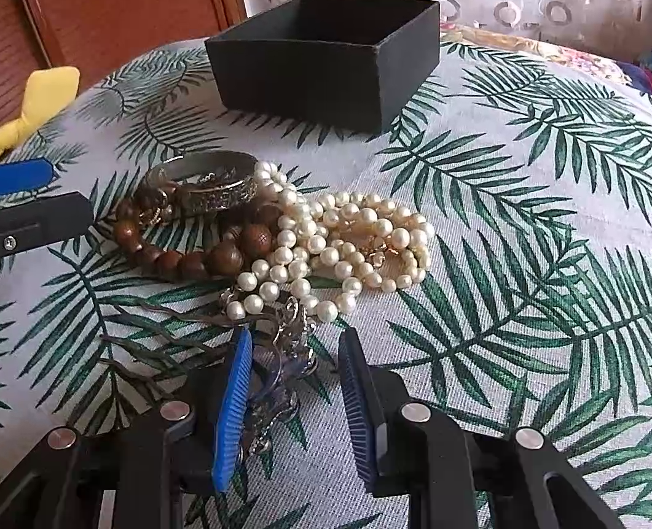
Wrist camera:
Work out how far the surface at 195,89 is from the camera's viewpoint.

29.4 cm

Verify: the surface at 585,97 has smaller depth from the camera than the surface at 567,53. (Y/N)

Y

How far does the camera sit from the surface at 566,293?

13.3 cm

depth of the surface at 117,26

77.7 cm

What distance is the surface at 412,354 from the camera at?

12.8 cm

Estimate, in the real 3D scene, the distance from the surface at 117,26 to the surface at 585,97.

109.0 cm

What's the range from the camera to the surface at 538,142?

19.7 cm

